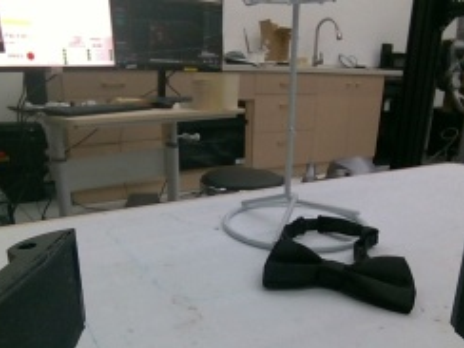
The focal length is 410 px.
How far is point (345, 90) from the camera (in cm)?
323.6
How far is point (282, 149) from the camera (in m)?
3.156
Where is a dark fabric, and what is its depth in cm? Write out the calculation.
Pixel: (375, 280)
Endpoints: (272, 247), (410, 272)
Span in pixels = √((410 - 272)² + (272 - 247)²) = 140 px
Physical span ≈ 9.4 cm
Distance = focal length × physical span / span in pixels = 410 × 9.4 / 140 = 27.5 cm
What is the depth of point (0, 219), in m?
1.519
